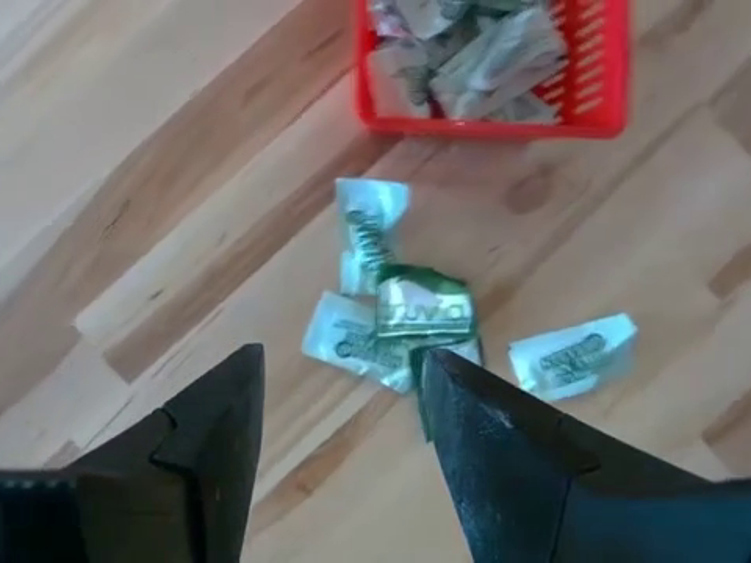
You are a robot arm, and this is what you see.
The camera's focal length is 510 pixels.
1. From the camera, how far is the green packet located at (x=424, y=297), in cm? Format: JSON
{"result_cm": 25.6}
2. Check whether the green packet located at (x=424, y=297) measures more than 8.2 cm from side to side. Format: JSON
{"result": false}
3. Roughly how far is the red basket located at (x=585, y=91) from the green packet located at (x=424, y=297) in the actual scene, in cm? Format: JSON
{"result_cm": 12.0}
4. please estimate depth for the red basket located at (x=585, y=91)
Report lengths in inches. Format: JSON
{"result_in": 9.0}
